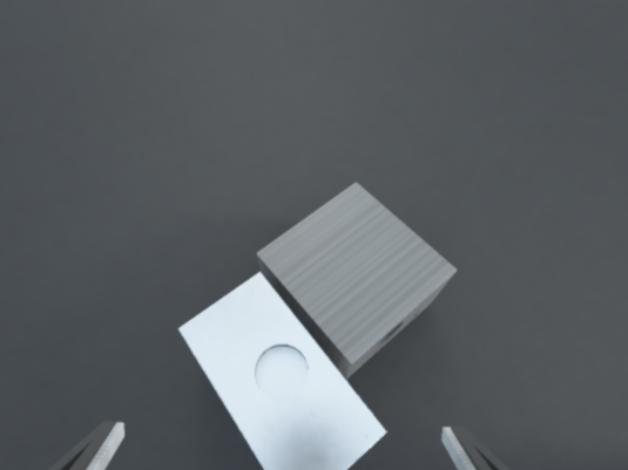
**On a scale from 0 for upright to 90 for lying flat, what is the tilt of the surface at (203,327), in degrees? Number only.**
90

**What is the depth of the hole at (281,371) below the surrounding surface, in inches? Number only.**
0.2

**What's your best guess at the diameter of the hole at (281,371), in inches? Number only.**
0.8

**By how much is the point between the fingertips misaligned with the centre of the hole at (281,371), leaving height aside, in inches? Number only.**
0.8

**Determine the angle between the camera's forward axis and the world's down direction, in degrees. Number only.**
30

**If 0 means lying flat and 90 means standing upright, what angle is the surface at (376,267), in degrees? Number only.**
0

